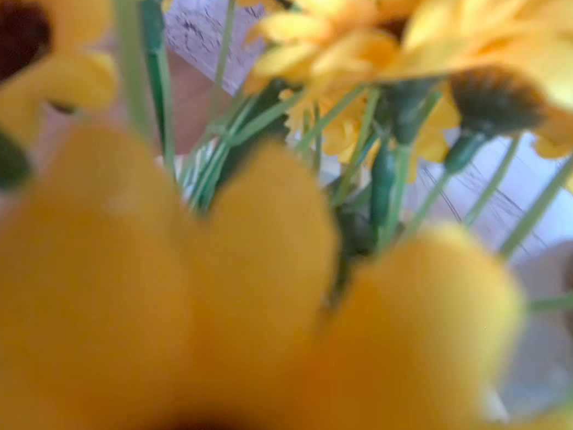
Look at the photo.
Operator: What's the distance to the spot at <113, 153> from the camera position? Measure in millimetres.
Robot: 44 millimetres
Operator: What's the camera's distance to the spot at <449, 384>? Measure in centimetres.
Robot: 4.5 centimetres
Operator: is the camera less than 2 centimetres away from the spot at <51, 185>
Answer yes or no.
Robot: no
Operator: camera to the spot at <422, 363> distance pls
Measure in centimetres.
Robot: 4.5 centimetres
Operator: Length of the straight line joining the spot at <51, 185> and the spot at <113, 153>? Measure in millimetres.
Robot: 8 millimetres
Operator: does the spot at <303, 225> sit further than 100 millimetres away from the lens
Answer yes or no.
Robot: no
